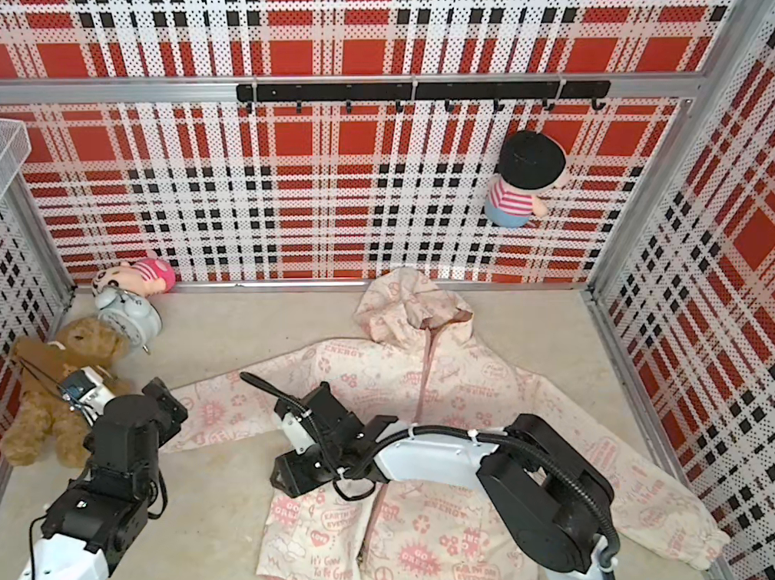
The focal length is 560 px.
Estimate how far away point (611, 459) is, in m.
0.96
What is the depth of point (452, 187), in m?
1.11
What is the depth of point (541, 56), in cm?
89.8
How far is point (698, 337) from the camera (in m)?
0.97
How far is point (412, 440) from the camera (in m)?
0.65
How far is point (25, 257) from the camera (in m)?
1.14
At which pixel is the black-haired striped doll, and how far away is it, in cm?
(529, 161), 94.2 cm
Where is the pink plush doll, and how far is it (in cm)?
(146, 276), 117.7 cm
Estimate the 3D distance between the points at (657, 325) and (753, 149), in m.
0.35
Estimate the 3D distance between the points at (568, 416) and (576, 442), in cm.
4.9
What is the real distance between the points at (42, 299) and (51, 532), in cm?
78.5
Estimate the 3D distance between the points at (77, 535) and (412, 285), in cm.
85.0
